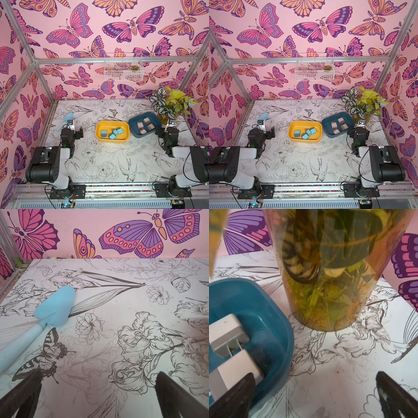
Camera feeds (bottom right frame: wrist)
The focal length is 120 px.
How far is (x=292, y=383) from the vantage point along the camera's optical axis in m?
0.17

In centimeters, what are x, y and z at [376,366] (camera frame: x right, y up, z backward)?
(9.0, -7.0, -17.8)

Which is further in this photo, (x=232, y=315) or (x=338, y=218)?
(x=232, y=315)

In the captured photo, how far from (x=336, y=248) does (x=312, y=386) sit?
0.15 m

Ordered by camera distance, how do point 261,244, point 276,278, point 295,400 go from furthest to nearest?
point 261,244 > point 276,278 > point 295,400

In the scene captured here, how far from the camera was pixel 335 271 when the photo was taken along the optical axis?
12.0cm

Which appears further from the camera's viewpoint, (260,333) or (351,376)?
(260,333)

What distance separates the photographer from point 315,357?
0.18 m

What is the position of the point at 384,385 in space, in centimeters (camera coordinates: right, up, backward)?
(4.9, -4.6, -8.5)

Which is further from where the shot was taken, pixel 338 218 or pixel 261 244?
pixel 261 244

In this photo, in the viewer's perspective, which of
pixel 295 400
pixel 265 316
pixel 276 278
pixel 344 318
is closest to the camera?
pixel 295 400

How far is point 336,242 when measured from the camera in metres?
0.10

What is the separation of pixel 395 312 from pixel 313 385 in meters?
0.20

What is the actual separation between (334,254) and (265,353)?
0.525ft

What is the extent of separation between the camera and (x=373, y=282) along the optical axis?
0.15 meters

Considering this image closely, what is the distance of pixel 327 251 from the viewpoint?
0.346ft

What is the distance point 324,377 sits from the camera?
16.9cm

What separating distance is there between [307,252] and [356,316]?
0.445 feet

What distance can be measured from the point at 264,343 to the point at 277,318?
0.179 ft

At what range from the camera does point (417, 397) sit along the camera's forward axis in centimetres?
15.7

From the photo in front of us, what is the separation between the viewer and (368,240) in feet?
0.32

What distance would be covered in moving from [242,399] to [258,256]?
350 mm

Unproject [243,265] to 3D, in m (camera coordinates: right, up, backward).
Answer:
(-0.183, 0.117, -0.323)
